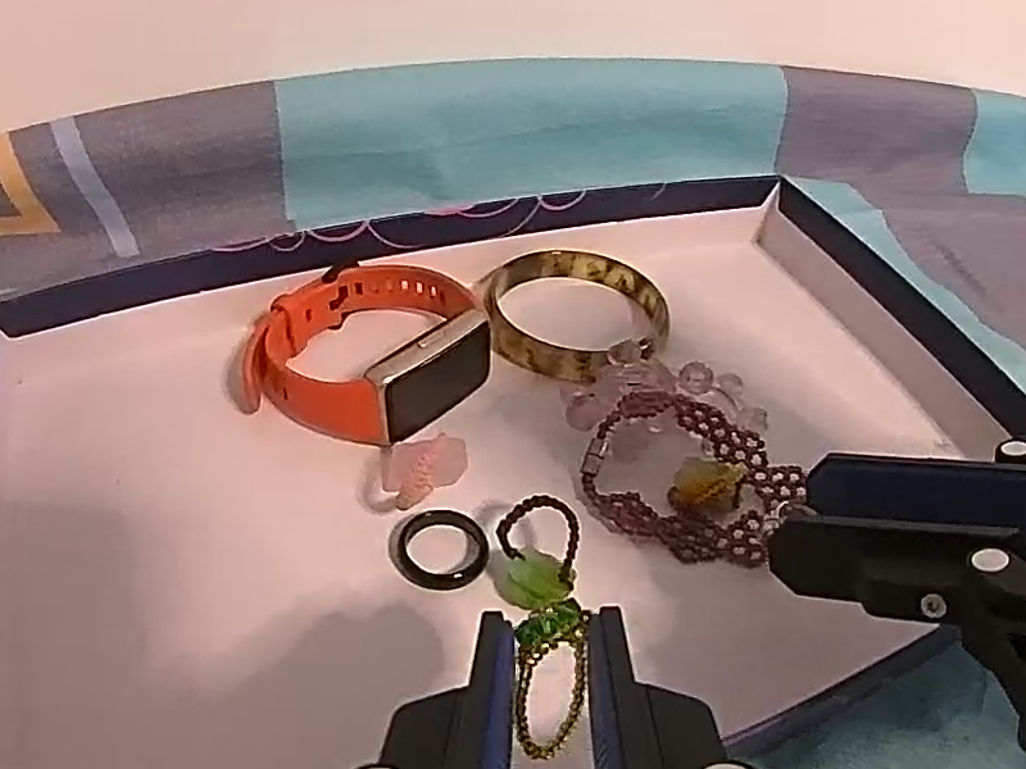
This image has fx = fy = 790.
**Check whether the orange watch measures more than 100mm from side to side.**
no

